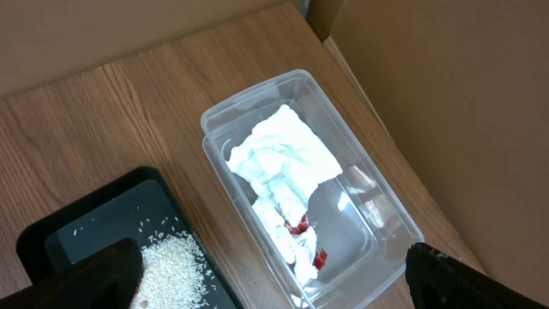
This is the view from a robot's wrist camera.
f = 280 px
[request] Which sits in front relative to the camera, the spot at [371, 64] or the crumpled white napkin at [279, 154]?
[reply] crumpled white napkin at [279, 154]
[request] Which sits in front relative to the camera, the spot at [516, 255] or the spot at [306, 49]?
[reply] spot at [516, 255]
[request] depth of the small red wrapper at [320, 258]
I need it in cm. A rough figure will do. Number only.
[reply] 41
